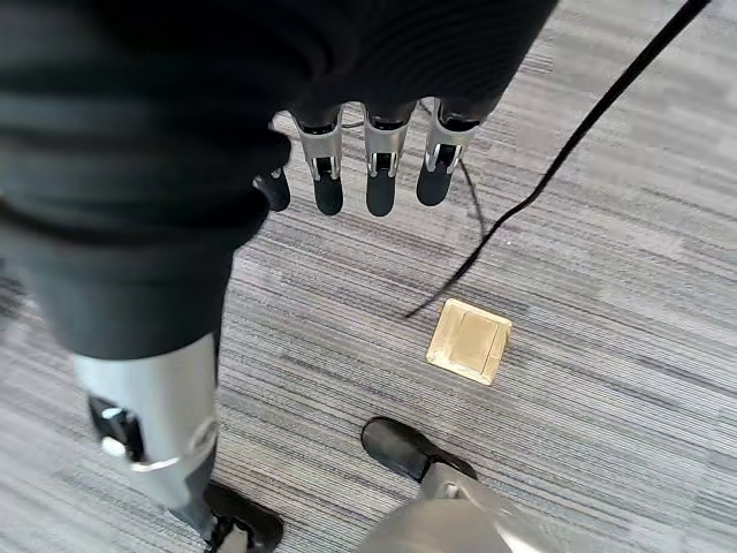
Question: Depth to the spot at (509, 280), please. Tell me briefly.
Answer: Roughly 58.9 cm.

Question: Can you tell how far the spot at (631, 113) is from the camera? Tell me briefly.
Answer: Roughly 62.3 cm from the viewpoint.

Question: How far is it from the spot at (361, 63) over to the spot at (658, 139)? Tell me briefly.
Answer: My estimate is 78.3 cm.

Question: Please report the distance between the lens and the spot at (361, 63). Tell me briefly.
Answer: Estimated at 6.9 cm.

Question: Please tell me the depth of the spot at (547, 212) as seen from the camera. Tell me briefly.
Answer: That's 60.3 cm.

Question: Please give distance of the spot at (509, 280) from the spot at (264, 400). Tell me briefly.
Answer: About 43.5 cm apart.

